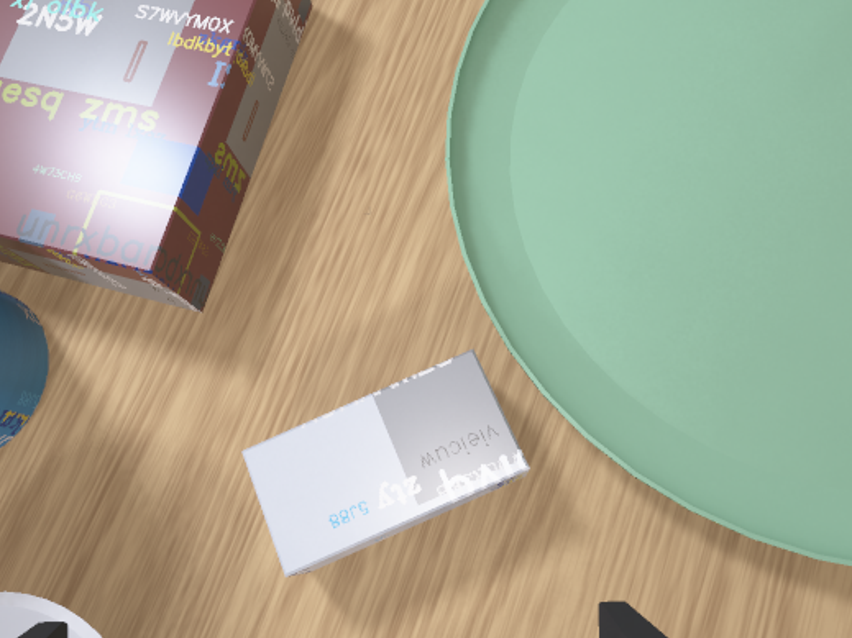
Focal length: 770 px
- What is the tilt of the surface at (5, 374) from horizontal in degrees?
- 90°.
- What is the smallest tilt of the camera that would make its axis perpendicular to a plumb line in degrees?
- 74°.
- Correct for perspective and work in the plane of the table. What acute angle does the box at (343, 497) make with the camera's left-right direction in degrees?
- 24°.
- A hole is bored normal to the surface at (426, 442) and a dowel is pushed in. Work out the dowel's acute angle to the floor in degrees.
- 90°.
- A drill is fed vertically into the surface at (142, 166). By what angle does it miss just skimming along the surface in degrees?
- 90°.
